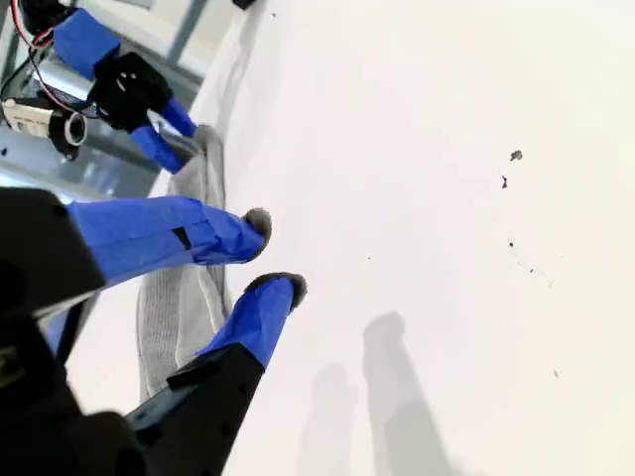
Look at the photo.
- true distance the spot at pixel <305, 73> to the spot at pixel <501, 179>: 212 mm.
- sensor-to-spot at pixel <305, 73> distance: 314 mm.
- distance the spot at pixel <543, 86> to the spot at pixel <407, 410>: 107 mm.
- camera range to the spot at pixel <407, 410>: 140 mm.
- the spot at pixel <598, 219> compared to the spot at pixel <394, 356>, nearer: The spot at pixel <598, 219>.
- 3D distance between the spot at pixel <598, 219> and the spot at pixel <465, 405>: 59 mm.
